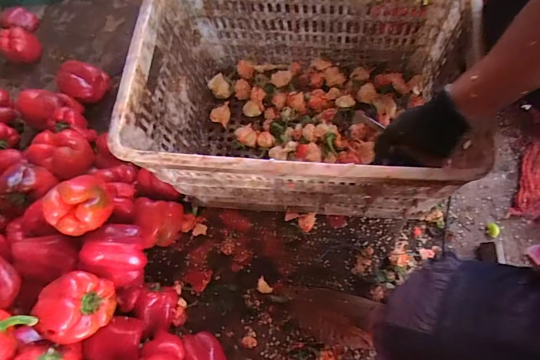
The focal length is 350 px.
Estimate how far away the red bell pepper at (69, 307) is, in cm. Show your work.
Edges: (31, 311), (115, 311)
True size ~ 12.6 cm
Size in the image = 115 - 31 = 84 px
Depth = focal length * true size / size in the image = 350 * 12.6 / 84 = 52.5 cm
